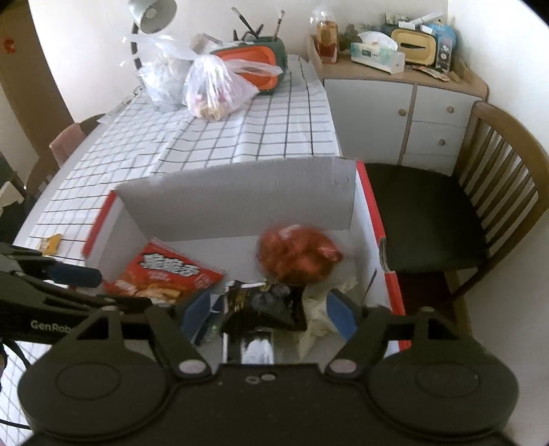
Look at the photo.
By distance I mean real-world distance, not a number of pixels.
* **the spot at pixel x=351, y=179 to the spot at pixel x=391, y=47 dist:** 64.2 cm.
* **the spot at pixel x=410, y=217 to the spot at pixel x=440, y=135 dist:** 32.6 cm.
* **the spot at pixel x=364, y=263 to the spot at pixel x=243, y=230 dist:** 15.0 cm.
